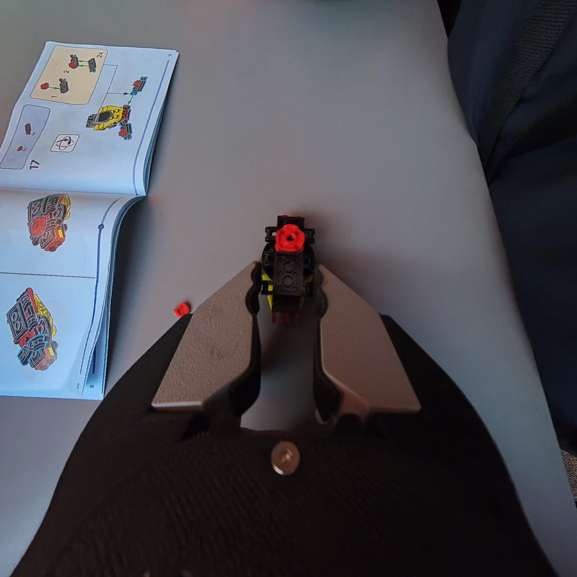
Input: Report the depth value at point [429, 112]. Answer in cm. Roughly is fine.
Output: 19 cm.
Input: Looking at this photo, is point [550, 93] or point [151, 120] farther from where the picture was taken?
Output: Point [151, 120].
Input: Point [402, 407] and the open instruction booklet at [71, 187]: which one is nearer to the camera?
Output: Point [402, 407].
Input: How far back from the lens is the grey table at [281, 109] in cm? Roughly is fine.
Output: 19 cm.
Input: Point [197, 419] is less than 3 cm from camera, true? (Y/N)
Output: N.
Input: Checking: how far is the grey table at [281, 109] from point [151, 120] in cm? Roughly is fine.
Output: 9 cm.
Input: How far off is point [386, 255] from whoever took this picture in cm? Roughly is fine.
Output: 16 cm.
